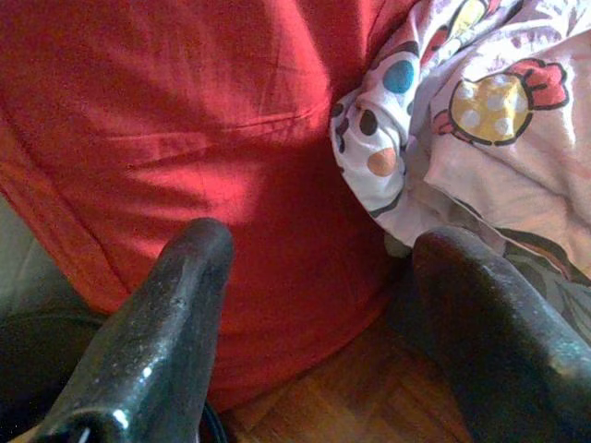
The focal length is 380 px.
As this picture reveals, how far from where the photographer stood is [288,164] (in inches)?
10.24

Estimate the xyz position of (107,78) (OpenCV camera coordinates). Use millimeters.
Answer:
(-76, -57, 147)

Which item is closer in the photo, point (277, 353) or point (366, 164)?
point (366, 164)

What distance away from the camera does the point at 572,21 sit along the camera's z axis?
26.1 cm

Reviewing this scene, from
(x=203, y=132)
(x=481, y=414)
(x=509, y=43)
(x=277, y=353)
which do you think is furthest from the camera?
(x=277, y=353)

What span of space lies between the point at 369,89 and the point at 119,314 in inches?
9.03

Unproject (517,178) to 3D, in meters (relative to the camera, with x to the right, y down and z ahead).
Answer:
(0.146, -0.029, 0.242)

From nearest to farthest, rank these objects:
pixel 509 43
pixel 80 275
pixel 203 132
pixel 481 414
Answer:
pixel 481 414 < pixel 203 132 < pixel 80 275 < pixel 509 43

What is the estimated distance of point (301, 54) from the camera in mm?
202

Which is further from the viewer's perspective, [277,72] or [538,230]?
[538,230]

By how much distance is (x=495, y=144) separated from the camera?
241 millimetres

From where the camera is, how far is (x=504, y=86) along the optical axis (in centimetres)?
24.6

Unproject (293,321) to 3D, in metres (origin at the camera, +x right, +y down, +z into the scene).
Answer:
(-0.004, 0.109, 0.403)

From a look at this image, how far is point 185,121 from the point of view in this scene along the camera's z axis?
0.593ft

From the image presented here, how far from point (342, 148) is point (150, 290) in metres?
0.207

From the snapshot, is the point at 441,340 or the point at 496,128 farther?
the point at 496,128

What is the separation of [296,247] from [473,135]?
0.166 metres

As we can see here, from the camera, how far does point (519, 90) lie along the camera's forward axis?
0.798 feet

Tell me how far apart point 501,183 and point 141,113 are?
22.3 cm

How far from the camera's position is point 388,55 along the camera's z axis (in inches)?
9.93

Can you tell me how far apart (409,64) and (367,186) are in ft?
0.286

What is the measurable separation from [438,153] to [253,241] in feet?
0.492

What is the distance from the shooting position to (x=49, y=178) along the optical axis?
0.539 ft
